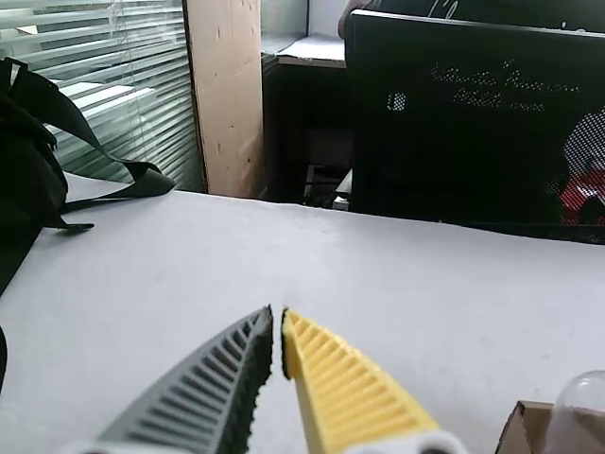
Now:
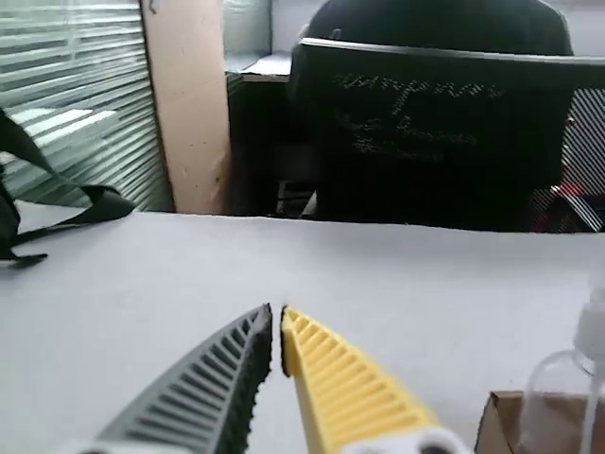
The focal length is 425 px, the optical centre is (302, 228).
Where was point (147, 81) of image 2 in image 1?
[186, 60]
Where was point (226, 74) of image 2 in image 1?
[262, 55]
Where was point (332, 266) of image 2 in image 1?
[362, 259]
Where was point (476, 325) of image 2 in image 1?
[505, 331]
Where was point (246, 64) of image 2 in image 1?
[282, 46]
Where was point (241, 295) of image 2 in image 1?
[273, 282]
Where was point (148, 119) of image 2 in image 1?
[186, 98]
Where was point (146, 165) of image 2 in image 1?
[181, 142]
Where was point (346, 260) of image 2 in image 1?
[377, 255]
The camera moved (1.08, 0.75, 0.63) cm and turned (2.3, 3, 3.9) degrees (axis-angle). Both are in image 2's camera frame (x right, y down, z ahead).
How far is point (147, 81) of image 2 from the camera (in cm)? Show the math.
In image 1: (186, 60)
Lens distortion: small
Without the rotation = (186, 60) rotated by (-2.3, -3, -3.9) degrees = (153, 86)
Disparity in x = 153 - 147 = 6 px, too small to triangulate
Estimated depth ≈ 95.0 cm
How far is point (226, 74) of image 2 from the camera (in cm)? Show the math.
In image 1: (262, 55)
Lens distortion: small
Without the rotation = (262, 55) rotated by (-2.3, -3, -3.9) degrees = (229, 77)
Disparity in x = 229 - 226 = 3 px, too small to triangulate
Estimated depth ≈ 143.1 cm
